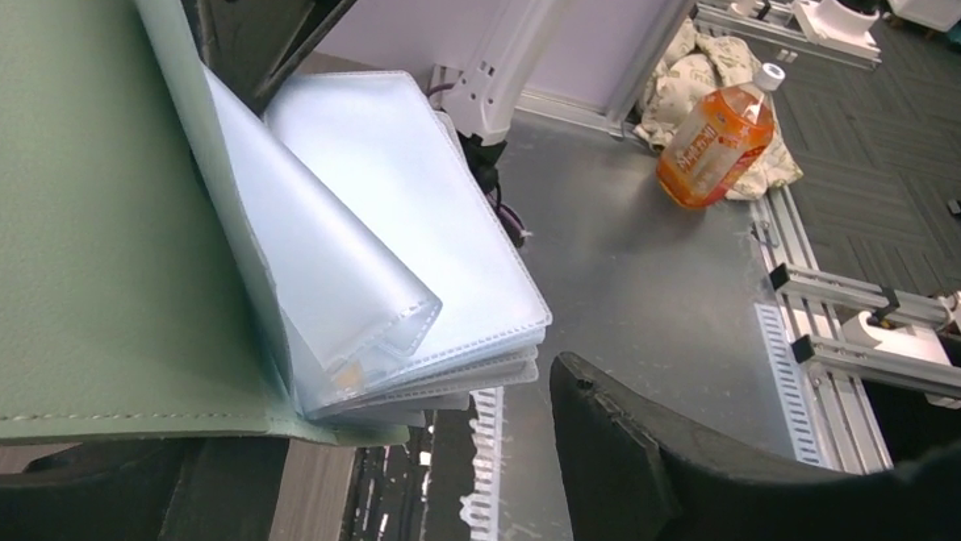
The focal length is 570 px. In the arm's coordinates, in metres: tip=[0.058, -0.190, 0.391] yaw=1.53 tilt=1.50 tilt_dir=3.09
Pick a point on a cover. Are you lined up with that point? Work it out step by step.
Cover: at (45, 233)
Going straight down, the gripper lands at: (420, 357)
Gap right in the picture ≈ -0.063 m
Gap up in the picture ≈ -0.024 m (measured parallel to the ground, though from here the point appears above the landing spot)
Picture right, in the arm's axes = (cos(yaw), sin(yaw)) = (cos(1.53), sin(1.53)) = (0.041, 0.999)
Picture up, in the arm's axes = (-sin(yaw), cos(yaw)) = (-0.999, 0.041)
Move = gap right × picture right + gap up × picture up = -0.063 × (0.041, 0.999) + (-0.024) × (-0.999, 0.041) = (0.021, -0.064) m
New position = tip + move = (0.058, -0.190) + (0.021, -0.064) = (0.079, -0.254) m
Length of the move = √(0.021² + (-0.064)²) = 0.067 m
Lined up (within 0.02 m)? 0.067 ≥ 0.02, so no
